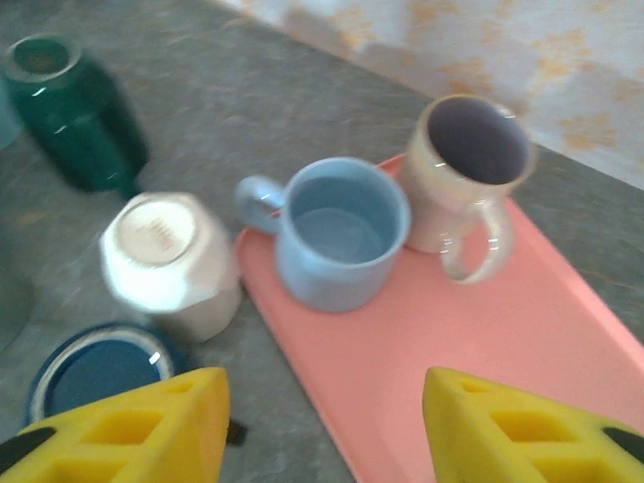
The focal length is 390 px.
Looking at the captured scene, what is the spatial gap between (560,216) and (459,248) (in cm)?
15.7

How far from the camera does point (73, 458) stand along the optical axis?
0.06 metres

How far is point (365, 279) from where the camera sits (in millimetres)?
278

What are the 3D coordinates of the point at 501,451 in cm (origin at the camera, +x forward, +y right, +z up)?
(5.8, 2.6, -3.2)

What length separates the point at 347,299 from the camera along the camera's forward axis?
30.6cm

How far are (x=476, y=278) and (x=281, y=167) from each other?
0.21 meters

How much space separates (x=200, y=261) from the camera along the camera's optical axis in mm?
232

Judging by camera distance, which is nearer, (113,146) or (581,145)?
(113,146)

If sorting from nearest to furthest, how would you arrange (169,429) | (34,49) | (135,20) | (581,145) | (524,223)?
(169,429), (34,49), (524,223), (581,145), (135,20)

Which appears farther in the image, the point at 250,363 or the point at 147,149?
the point at 147,149

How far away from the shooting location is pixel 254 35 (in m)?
0.48

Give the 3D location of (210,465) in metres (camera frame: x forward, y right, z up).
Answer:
(0.080, -0.024, -0.046)

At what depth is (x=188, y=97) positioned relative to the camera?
42.3cm

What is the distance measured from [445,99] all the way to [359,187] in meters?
0.09

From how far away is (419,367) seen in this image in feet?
1.05

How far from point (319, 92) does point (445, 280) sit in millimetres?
254

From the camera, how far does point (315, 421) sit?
0.30 meters
